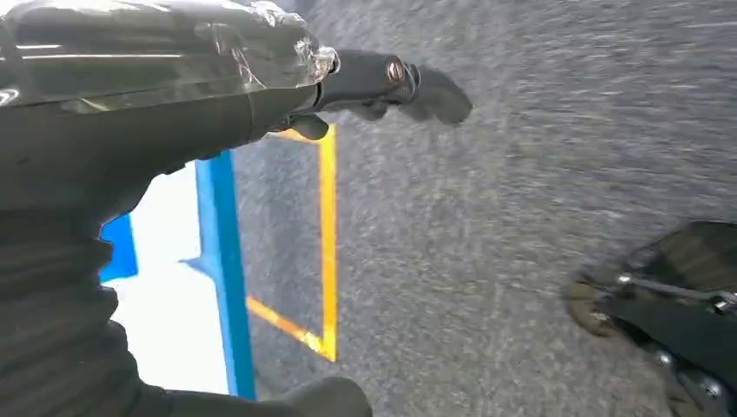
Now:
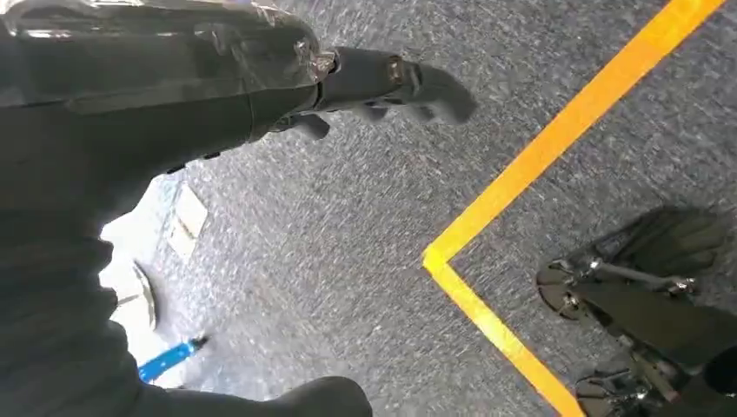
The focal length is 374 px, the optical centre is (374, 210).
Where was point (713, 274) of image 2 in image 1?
out of view
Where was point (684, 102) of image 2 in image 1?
out of view
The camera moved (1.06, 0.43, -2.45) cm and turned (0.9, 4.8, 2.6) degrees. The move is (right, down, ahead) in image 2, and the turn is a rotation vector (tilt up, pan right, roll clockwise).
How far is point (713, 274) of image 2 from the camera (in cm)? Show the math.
Match in image 1: out of view, so can't triangulate
Depth by eye ≈ 46.2 cm
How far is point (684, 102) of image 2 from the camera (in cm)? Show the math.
Match in image 1: out of view, so can't triangulate
Depth by eye ≈ 45.2 cm
